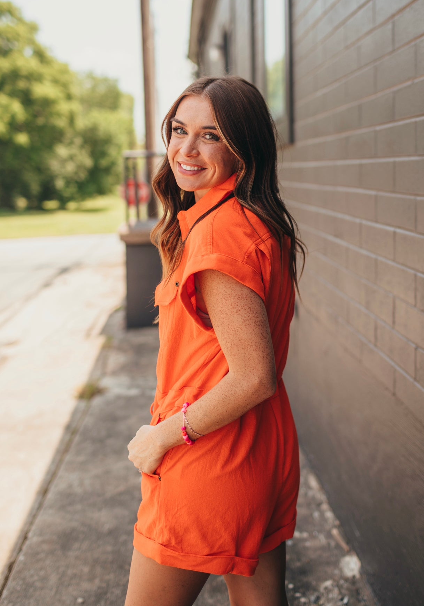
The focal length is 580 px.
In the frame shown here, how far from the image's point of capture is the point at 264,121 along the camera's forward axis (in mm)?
1458

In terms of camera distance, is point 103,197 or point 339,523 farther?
point 103,197

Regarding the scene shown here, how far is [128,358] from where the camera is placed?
6.17 m

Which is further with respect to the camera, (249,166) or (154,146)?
(154,146)

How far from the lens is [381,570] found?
2415 millimetres

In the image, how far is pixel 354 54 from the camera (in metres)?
2.64

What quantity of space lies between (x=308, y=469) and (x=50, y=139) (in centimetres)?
3499

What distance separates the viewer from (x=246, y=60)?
6342 millimetres

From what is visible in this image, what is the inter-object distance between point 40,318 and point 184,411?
729 cm

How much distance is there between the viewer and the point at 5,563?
2802 mm

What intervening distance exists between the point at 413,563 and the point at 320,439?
141 centimetres

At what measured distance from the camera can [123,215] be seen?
29.9m

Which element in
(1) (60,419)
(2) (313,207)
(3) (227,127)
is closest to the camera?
(3) (227,127)

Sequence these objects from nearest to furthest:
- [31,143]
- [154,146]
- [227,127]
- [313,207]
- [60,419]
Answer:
1. [227,127]
2. [313,207]
3. [60,419]
4. [154,146]
5. [31,143]

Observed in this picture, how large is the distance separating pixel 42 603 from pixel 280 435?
1633mm

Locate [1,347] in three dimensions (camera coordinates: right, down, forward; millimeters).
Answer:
(-2504, 526, 6880)

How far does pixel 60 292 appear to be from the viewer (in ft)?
33.3

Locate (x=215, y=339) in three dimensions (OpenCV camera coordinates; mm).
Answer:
(9, 89, 1397)

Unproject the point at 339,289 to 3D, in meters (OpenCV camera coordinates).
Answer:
(0.65, -0.07, 2.98)

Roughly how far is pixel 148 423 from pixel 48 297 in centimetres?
574

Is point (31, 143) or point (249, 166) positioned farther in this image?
point (31, 143)

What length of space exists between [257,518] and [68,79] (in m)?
38.8

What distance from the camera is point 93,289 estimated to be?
10.4 m
